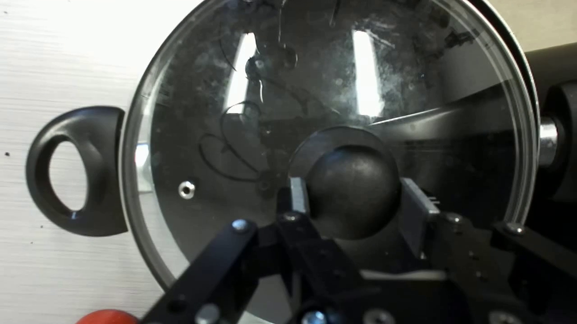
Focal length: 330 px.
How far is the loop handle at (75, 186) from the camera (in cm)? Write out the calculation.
Actual size ≈ 7.6 cm
Opposite edges: (74, 110), (77, 233)
Size in pixels = √((77 − 74)² + (233 − 110)²) = 123 px
Depth = focal length × actual size / size in pixels = 330 × 7.6 / 123 = 20.4 cm
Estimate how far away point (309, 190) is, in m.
0.156
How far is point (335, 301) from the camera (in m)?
0.078
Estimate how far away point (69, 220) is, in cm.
20.2
